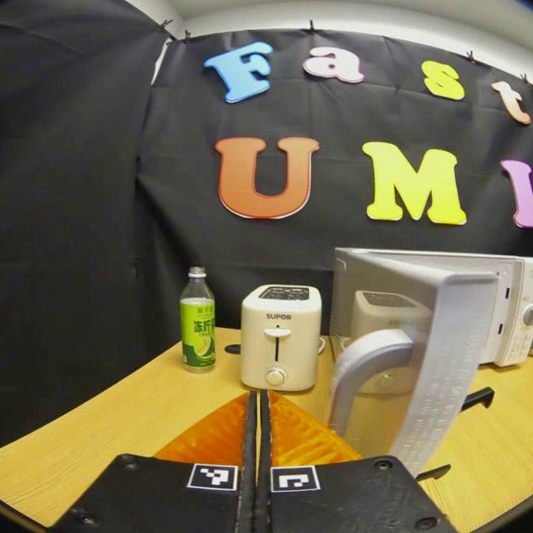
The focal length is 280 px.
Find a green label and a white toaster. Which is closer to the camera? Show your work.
Green label: pixel (197, 313), depth ≈ 45.0 cm
White toaster: pixel (283, 306), depth ≈ 38.9 cm
Comparison: 38.9 < 45.0
Answer: white toaster
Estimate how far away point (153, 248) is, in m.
0.83
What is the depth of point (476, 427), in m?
0.24
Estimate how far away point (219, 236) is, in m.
0.79
